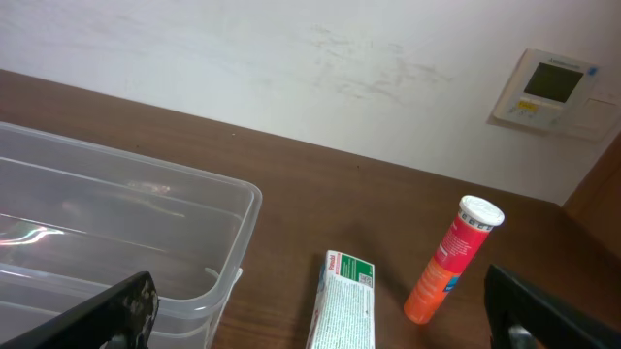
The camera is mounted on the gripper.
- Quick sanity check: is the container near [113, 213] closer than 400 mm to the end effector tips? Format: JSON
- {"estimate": true}
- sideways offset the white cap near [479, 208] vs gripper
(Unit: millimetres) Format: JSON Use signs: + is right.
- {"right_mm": 137}
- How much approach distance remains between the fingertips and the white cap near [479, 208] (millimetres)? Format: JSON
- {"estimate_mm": 146}
